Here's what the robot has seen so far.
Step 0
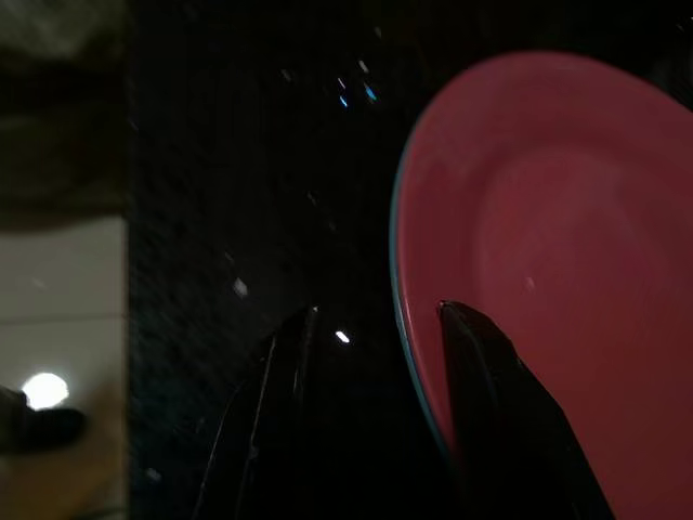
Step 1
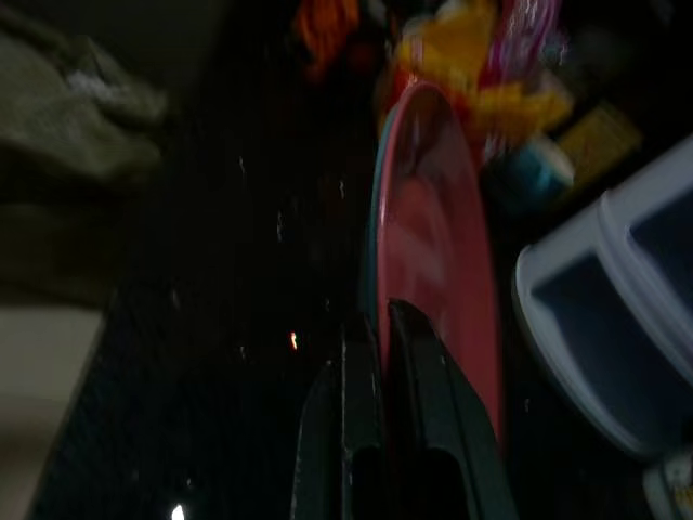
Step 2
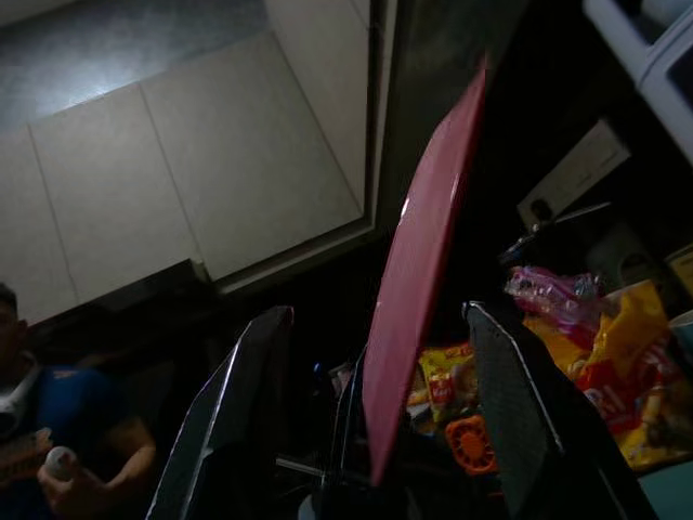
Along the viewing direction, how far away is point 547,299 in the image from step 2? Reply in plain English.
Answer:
The camera sees point 547,299 in the image from step 2 at a depth of 18.6 inches.
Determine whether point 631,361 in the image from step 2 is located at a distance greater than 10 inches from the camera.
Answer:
Yes
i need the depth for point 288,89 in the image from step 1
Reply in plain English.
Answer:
The camera depth at point 288,89 in the image from step 1 is 15.9 inches.
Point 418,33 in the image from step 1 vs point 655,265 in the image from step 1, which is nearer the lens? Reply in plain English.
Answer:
Of point 655,265 in the image from step 1 and point 418,33 in the image from step 1, the one nearer the lens is point 655,265 in the image from step 1.
